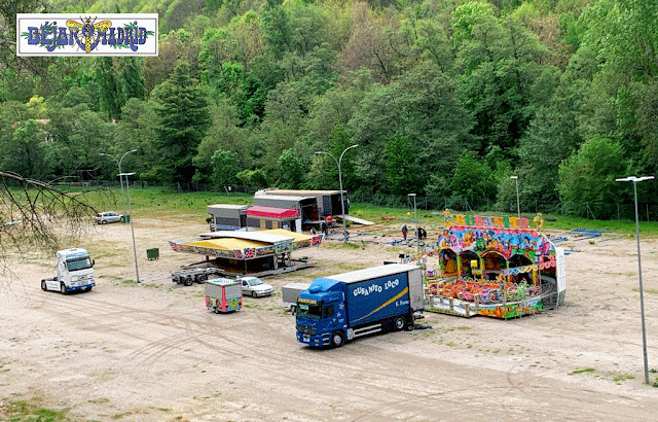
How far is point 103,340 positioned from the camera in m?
40.8

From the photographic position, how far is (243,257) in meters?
53.0

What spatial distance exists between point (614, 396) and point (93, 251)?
55.0 metres

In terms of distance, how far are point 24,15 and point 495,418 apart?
17990 mm

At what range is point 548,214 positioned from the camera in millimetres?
79000

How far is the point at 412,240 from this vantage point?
66.8 m

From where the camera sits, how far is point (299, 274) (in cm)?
5544

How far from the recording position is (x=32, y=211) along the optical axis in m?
16.6

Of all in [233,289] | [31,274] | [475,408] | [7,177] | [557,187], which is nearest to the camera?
[7,177]

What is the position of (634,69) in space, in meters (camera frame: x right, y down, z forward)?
(28.43, -13.14, 75.06)

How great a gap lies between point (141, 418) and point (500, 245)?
22359mm

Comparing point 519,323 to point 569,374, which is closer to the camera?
point 569,374

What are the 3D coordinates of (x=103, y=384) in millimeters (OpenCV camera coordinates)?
(-9231, 7086, 33031)

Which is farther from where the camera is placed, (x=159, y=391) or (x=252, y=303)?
(x=252, y=303)

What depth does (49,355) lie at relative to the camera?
38469 millimetres

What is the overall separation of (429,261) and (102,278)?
78.3ft

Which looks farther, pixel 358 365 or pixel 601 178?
pixel 601 178

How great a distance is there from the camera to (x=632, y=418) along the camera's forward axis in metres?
24.8

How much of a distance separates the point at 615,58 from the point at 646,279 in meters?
34.3

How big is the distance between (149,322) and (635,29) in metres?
51.2

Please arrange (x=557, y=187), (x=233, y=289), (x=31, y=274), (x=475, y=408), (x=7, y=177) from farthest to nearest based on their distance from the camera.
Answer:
(x=557, y=187)
(x=31, y=274)
(x=233, y=289)
(x=475, y=408)
(x=7, y=177)

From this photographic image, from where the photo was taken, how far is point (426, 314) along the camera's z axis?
41.6 metres

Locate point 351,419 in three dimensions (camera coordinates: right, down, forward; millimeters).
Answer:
(728, 6860, 26609)
